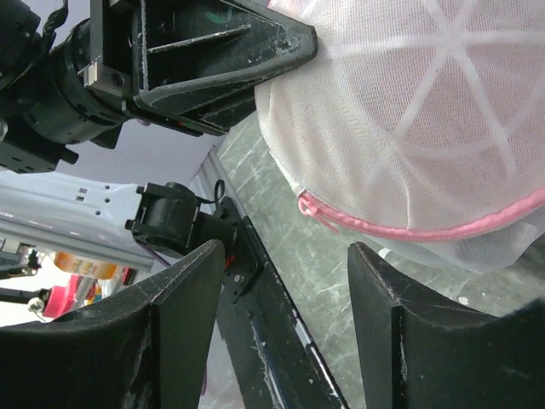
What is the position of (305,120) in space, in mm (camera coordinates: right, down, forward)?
(14, -35, 154)

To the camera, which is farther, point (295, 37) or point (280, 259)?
point (280, 259)

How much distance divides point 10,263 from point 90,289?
0.840ft

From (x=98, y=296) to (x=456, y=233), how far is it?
1.296m

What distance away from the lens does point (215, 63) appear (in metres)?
0.170

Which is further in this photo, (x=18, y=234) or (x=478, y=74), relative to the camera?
(x=18, y=234)

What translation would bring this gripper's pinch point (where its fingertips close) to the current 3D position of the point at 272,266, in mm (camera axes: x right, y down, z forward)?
(-5, 60, 322)

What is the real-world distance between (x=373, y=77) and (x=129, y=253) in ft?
2.563

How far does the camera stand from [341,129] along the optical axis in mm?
148

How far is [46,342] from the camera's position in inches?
1.87

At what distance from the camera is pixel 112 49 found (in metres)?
0.180

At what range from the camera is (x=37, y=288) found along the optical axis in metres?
1.344

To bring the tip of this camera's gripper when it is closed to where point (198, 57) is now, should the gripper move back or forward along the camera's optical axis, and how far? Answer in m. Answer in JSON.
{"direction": "forward", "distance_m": 0.025}

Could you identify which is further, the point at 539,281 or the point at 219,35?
the point at 539,281

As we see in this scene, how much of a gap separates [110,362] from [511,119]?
0.494 feet

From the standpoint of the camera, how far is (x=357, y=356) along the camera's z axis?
0.318m

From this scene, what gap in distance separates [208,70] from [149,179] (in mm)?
661

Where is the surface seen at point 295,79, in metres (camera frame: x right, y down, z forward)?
(0.010, -0.052, 0.153)

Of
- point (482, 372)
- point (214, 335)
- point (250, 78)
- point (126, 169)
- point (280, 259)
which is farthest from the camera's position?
point (126, 169)

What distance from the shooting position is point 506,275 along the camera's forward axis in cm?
24.0

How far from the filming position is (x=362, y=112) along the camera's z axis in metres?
0.143

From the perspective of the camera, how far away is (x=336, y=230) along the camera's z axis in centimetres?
39.3

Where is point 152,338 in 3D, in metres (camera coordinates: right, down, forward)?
(-0.025, 0.028, 0.079)

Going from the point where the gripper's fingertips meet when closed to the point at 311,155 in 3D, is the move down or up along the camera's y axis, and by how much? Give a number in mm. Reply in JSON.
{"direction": "up", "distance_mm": 39}

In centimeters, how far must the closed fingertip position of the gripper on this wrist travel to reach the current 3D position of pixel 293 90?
6.6

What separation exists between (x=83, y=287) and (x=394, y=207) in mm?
1408

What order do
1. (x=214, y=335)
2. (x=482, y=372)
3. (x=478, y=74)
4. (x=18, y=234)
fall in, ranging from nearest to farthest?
(x=482, y=372) < (x=478, y=74) < (x=214, y=335) < (x=18, y=234)
